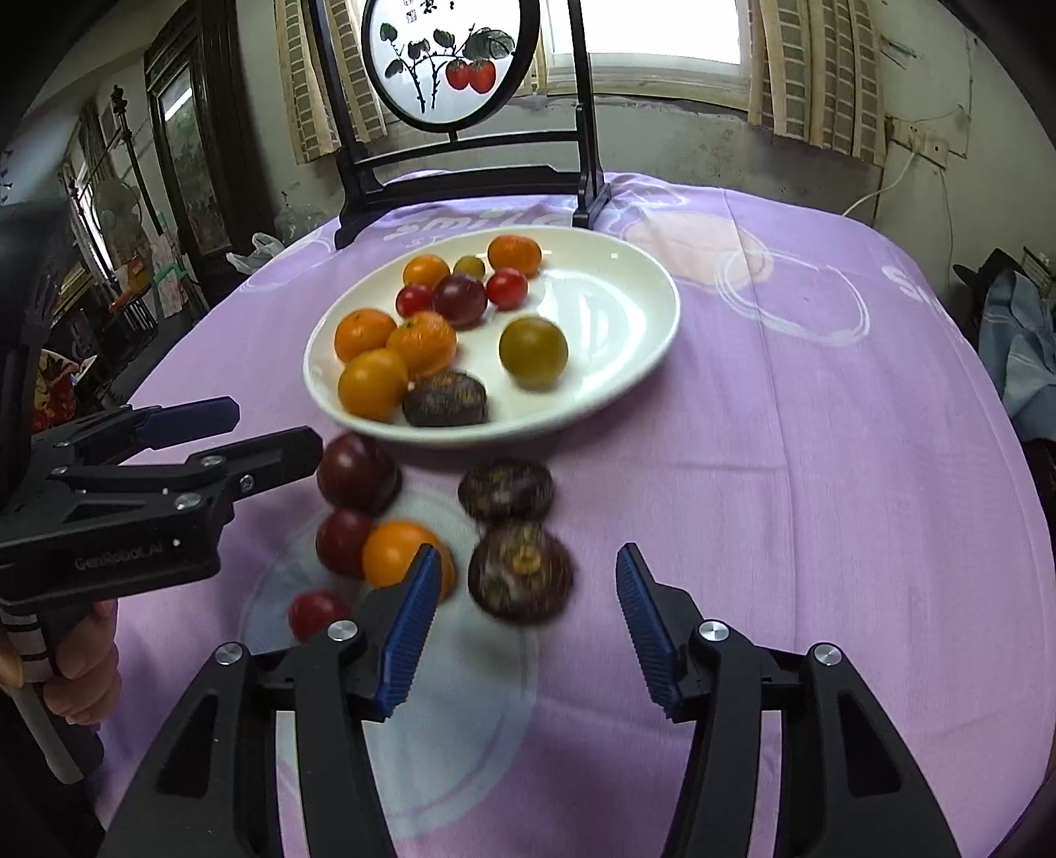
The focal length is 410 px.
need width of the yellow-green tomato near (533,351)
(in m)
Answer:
0.040 m wide.
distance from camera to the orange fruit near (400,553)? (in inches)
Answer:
That's 6.0 in.
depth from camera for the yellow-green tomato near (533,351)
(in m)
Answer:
0.212 m, roughly.
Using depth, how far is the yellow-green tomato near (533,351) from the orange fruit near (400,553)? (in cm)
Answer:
approx 12.3 cm
